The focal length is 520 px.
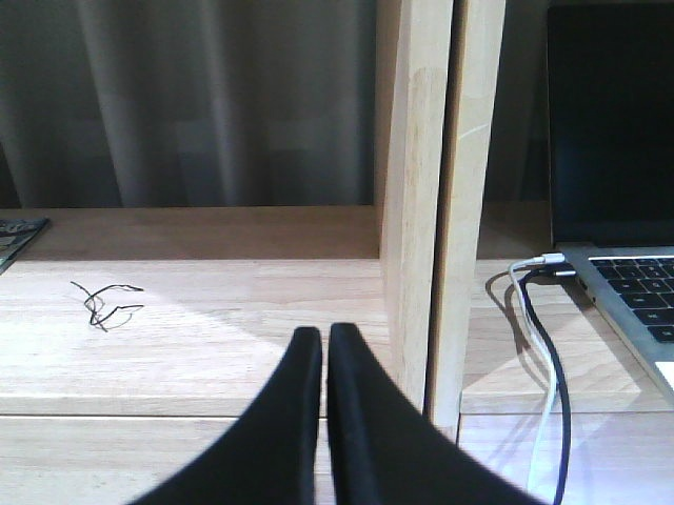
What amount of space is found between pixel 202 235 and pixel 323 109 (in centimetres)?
21.0

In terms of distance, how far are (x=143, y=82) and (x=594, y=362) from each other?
0.53 meters

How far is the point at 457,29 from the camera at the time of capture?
24.2 cm

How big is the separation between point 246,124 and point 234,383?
0.36 metres

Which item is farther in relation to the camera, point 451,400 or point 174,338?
point 174,338

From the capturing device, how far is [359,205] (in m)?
0.60

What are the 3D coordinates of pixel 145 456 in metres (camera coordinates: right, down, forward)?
(-0.122, 0.155, 0.360)

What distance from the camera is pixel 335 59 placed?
1.947 feet

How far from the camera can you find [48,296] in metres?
0.44

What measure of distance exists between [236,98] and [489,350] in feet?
1.33

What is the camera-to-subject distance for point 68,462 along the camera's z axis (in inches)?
14.33

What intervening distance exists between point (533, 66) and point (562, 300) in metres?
0.28

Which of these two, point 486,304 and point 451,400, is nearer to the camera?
point 451,400

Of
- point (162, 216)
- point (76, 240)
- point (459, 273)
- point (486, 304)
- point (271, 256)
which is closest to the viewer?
point (459, 273)

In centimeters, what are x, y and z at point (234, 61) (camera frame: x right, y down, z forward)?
(-10.3, -19.2, 59.5)

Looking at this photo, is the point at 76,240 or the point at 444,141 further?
the point at 76,240

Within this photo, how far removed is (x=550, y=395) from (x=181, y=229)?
38.2 cm

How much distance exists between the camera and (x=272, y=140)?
636 mm

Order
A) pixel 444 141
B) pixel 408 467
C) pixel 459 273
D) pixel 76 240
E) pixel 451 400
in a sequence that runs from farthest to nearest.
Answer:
pixel 76 240 > pixel 451 400 > pixel 459 273 > pixel 444 141 > pixel 408 467

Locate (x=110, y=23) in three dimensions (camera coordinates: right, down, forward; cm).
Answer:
(-23.3, -22.5, 57.1)

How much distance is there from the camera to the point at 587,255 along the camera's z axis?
0.45m

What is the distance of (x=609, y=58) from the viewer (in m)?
0.47

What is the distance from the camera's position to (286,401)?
84 mm
